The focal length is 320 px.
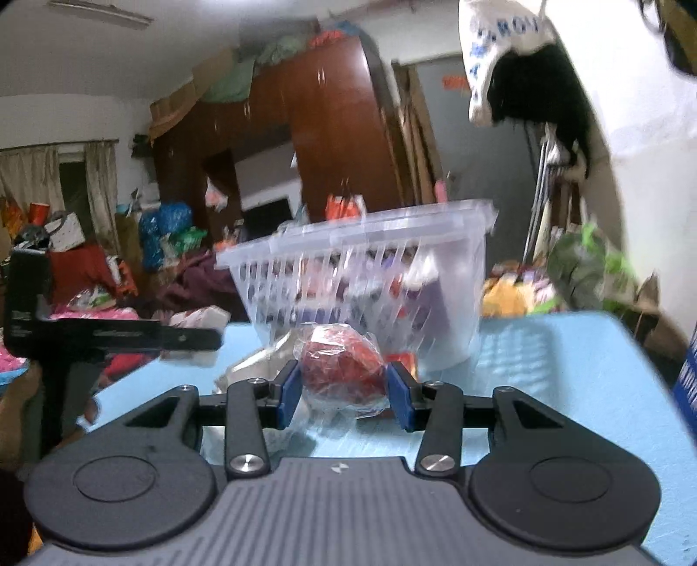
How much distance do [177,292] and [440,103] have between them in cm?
240.2

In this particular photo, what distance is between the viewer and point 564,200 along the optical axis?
1269 mm

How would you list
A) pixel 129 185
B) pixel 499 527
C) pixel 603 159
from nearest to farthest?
pixel 499 527, pixel 603 159, pixel 129 185

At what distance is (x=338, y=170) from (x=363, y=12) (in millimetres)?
1798

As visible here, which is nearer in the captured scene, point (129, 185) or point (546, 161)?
point (546, 161)

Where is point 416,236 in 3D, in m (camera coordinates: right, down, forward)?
(0.049, -0.038, 0.221)

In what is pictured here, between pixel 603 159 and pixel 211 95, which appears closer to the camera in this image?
pixel 603 159

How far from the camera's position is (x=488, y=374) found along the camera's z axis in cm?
24.8

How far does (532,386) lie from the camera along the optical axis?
0.21 metres

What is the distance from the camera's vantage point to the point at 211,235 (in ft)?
10.36

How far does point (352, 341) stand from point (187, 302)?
1.08 m

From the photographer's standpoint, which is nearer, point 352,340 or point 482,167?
point 352,340

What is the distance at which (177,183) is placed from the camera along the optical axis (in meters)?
3.17

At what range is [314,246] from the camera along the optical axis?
0.868 ft

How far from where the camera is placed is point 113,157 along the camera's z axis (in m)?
3.03

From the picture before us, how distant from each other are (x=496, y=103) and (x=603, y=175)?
48.1 centimetres

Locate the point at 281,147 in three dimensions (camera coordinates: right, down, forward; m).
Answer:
(-0.669, -1.484, 3.087)

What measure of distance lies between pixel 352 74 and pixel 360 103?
0.911 feet

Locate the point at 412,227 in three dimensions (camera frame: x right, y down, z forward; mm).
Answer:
(46, -44, 219)

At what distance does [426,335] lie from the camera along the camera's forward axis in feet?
0.86

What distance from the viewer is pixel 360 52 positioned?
6.827 feet

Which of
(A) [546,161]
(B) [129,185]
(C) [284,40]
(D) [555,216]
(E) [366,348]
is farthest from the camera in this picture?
(B) [129,185]

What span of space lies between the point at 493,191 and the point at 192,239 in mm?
2824
